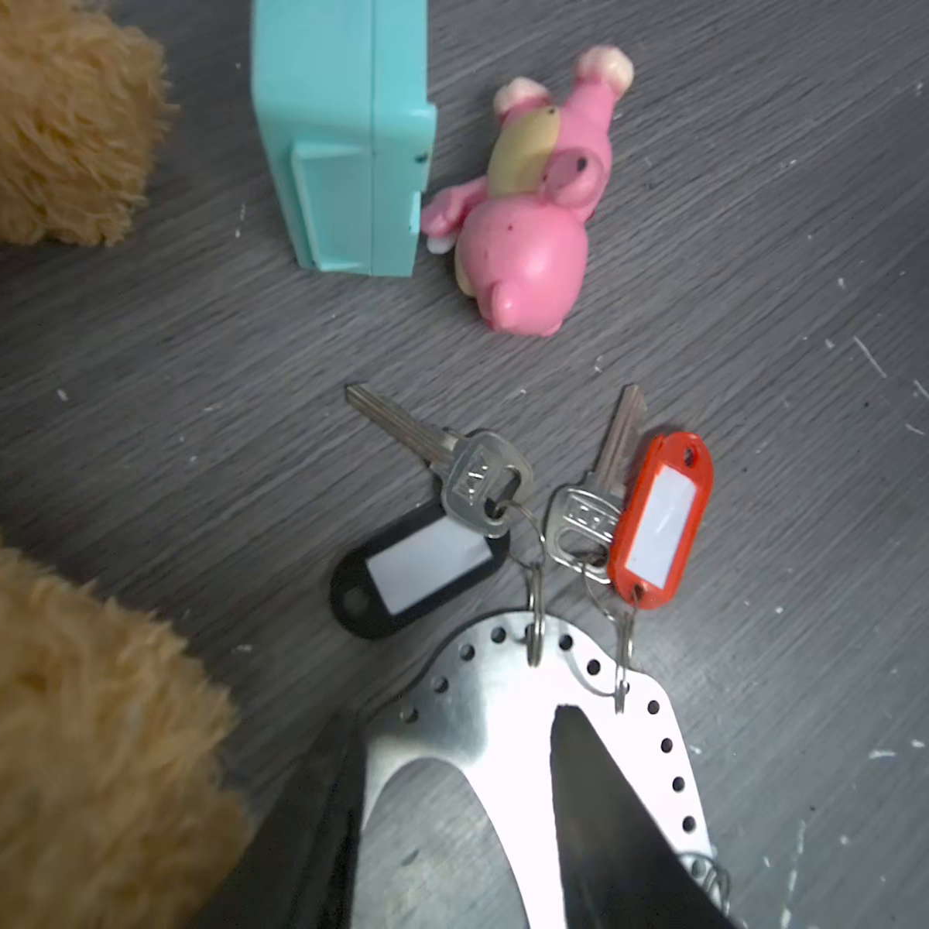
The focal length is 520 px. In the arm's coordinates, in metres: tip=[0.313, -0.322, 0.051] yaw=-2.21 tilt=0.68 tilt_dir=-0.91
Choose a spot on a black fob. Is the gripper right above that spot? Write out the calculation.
Black fob: at (418, 567)
Where the gripper would land: (416, 691)
Error right in the image ≈ 0.000 m
Error up in the image ≈ 0.029 m
Image right, in the arm's axes = (cos(yaw), sin(yaw)) = (cos(-2.21), sin(-2.21)) = (-0.597, -0.803)
Image up, in the arm's axes = (-sin(yaw), cos(yaw)) = (0.803, -0.597)
Move = error right · image right + error up · image up = 0.000 · (-0.597, -0.803) + 0.029 · (0.803, -0.597) = (0.023, -0.017) m
Goal = tip + move = (0.313, -0.322) + (0.023, -0.017) = (0.336, -0.339) m
Distance to move = √(0.023² + (-0.017)²) = 0.029 m
Lined up (within 0.02 m)? 0.029 ≥ 0.02, so no
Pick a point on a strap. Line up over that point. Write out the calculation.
Strap: at (502, 684)
Where the gripper would land: (416, 691)
Error right in the image ≈ 0.022 m
Error up in the image ≈ 0.000 m
Image right, in the arm's axes = (cos(yaw), sin(yaw)) = (cos(-2.21), sin(-2.21)) = (-0.597, -0.803)
Image up, in the arm's axes = (-sin(yaw), cos(yaw)) = (0.803, -0.597)
Move = error right · image right + error up · image up = 0.022 · (-0.597, -0.803) + 0.000 · (0.803, -0.597) = (-0.013, -0.018) m
Goal = tip + move = (0.313, -0.322) + (-0.013, -0.018) = (0.300, -0.340) m
Distance to move = √((-0.013)² + (-0.018)²) = 0.022 m
Lined up before the move (within 0.02 m)? 0.022 ≥ 0.02, so no
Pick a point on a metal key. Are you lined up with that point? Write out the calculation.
Metal key: at (583, 515)
Where the gripper would land: (416, 691)
Error right in the image ≈ 0.046 m
Error up in the image ≈ 0.042 m
Image right, in the arm's axes = (cos(yaw), sin(yaw)) = (cos(-2.21), sin(-2.21)) = (-0.597, -0.803)
Image up, in the arm's axes = (-sin(yaw), cos(yaw)) = (0.803, -0.597)
Move = error right · image right + error up · image up = 0.046 · (-0.597, -0.803) + 0.042 · (0.803, -0.597) = (0.006, -0.062) m
Goal = tip + move = (0.313, -0.322) + (0.006, -0.062) = (0.319, -0.384) m
Distance to move = √(0.006² + (-0.062)²) = 0.062 m
Lined up (within 0.02 m)? 0.062 ≥ 0.02, so no
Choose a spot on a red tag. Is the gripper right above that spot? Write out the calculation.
Red tag: at (659, 515)
Where the gripper would land: (416, 691)
Error right in the image ≈ 0.068 m
Error up in the image ≈ 0.042 m
Image right, in the arm's axes = (cos(yaw), sin(yaw)) = (cos(-2.21), sin(-2.21)) = (-0.597, -0.803)
Image up, in the arm's axes = (-sin(yaw), cos(yaw)) = (0.803, -0.597)
Move = error right · image right + error up · image up = 0.068 · (-0.597, -0.803) + 0.042 · (0.803, -0.597) = (-0.007, -0.080) m
Goal = tip + move = (0.313, -0.322) + (-0.007, -0.080) = (0.306, -0.402) m
Distance to move = √((-0.007)² + (-0.080)²) = 0.080 m
Lined up (within 0.02 m)? 0.080 ≥ 0.02, so no
